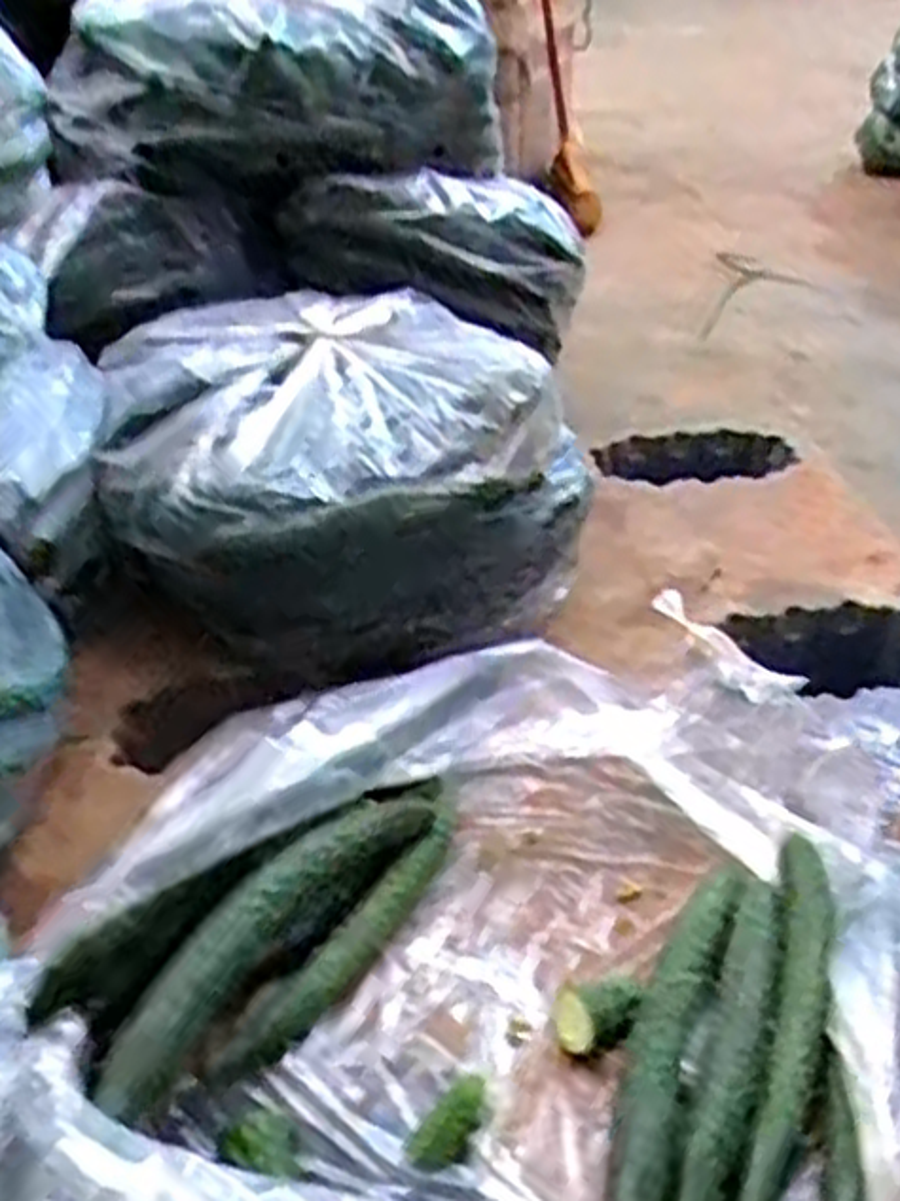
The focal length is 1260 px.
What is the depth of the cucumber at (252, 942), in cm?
76.6
